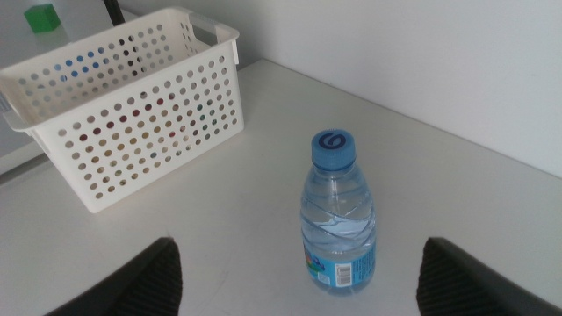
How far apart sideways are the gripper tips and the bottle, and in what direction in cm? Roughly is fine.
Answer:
right 3cm
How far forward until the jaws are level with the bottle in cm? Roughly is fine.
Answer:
15cm
